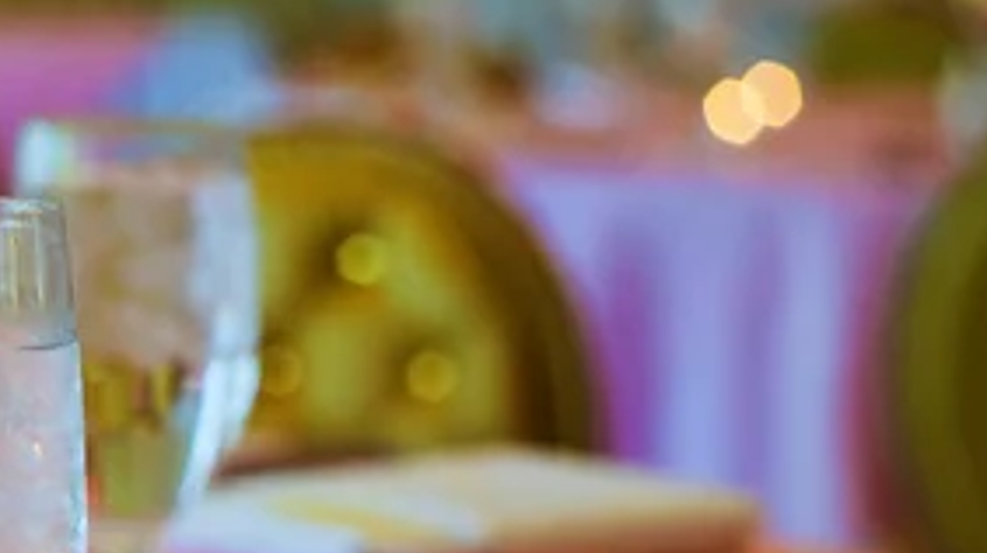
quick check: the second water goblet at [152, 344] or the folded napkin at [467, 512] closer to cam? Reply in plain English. Pretty sure it's the second water goblet.
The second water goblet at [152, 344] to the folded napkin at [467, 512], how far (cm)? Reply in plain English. approx 24 cm
